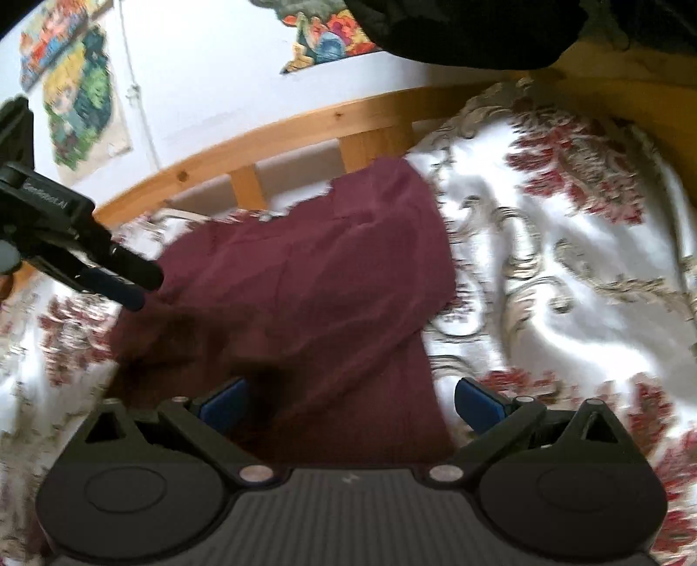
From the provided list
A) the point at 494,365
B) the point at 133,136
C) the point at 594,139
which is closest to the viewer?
the point at 494,365

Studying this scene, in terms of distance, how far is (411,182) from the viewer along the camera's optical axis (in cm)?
32.5

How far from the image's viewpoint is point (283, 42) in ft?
1.372

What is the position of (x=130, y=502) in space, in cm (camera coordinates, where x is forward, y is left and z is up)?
(3.8, 3.9, -3.5)

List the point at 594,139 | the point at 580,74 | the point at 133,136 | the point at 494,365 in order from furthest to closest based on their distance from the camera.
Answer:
1. the point at 133,136
2. the point at 580,74
3. the point at 594,139
4. the point at 494,365

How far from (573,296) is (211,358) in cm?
29.7

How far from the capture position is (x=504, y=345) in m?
0.203

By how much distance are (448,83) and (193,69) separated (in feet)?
1.503

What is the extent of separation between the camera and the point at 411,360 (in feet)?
0.683

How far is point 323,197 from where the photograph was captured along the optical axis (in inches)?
17.79

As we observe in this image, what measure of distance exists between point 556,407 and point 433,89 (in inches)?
18.44

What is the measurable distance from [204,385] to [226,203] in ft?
1.247

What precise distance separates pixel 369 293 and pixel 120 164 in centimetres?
64.5

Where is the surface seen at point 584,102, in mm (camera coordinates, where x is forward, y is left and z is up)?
(259, -282, 246)

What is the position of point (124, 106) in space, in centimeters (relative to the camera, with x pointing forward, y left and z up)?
(44.9, 47.2, 40.7)

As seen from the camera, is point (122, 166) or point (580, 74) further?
point (122, 166)

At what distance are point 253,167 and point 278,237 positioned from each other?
7.36 inches

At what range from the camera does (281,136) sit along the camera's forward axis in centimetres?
45.2

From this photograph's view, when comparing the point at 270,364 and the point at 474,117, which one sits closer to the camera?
the point at 270,364

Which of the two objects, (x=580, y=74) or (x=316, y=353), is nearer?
(x=316, y=353)

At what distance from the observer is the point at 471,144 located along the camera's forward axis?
0.314 metres

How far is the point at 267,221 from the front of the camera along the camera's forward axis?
0.447m

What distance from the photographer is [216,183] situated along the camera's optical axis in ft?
1.652
